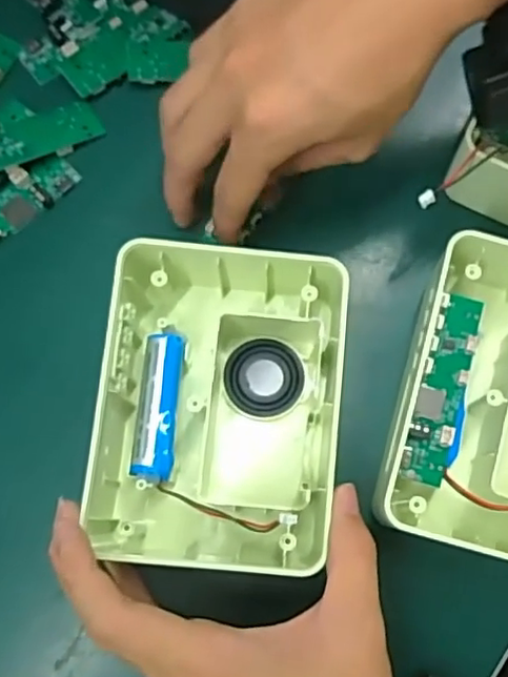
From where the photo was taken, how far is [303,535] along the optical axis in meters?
0.319

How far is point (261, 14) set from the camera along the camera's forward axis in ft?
0.944

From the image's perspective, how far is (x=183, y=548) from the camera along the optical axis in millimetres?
315

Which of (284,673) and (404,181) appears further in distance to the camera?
(404,181)

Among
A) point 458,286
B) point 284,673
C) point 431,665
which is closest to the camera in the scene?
point 284,673

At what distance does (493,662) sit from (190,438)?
18.3 cm

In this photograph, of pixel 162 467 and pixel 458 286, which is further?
pixel 458 286

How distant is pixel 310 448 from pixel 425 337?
76mm

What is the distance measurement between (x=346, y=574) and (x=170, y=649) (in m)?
0.075

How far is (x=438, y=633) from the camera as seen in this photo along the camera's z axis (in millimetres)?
304

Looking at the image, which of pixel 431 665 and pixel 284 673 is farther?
pixel 431 665

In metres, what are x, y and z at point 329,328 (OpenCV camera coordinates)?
(0.039, -0.004, 0.339)

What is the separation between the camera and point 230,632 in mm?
244

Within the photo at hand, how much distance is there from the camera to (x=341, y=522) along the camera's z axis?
0.273 m

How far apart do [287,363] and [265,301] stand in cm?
3.6

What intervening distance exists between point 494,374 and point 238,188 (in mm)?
158

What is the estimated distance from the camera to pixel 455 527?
318 mm

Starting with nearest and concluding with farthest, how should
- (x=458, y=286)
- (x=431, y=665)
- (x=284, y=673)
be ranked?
(x=284, y=673)
(x=431, y=665)
(x=458, y=286)

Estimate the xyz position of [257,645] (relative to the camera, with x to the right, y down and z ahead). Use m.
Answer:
(0.001, 0.116, 0.241)

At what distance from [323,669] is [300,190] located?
0.236 metres

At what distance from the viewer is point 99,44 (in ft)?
1.258

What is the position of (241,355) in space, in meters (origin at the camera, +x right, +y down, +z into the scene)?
(-0.006, 0.010, 0.335)

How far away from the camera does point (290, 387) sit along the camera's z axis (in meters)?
0.330
